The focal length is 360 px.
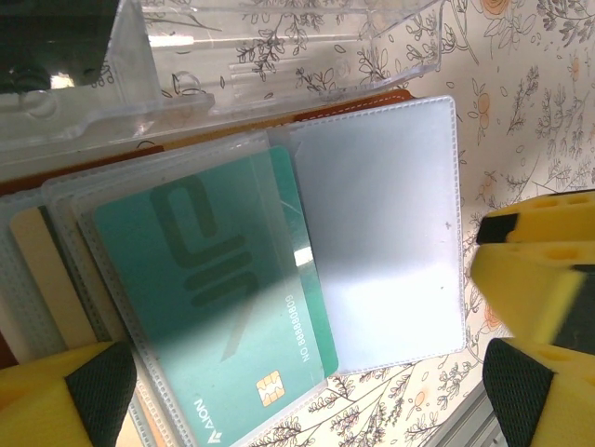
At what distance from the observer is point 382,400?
0.620 ft

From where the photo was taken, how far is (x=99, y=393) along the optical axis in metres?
0.081

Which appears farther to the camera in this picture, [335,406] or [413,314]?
[335,406]

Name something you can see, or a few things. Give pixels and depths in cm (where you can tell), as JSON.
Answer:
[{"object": "empty clear sleeve", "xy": [386, 233]}, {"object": "teal credit card", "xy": [209, 307], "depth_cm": 10.2}]

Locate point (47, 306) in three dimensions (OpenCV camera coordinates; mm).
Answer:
(-58, 19, 83)

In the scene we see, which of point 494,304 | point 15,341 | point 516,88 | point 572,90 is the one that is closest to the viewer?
point 15,341

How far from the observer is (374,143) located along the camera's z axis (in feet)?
0.366

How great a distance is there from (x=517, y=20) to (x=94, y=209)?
248 millimetres

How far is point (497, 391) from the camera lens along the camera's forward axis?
0.285 ft

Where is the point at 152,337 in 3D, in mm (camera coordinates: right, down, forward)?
(-39, 30, 95)

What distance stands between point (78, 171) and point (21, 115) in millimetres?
16

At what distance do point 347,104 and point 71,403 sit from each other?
12.6 centimetres

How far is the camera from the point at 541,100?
9.78 inches

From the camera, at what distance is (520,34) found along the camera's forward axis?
21.7 centimetres

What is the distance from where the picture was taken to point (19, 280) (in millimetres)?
79

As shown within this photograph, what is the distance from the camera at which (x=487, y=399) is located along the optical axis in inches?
10.66

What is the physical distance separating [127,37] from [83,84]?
1.8 cm

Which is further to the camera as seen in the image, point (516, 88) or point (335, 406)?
point (516, 88)
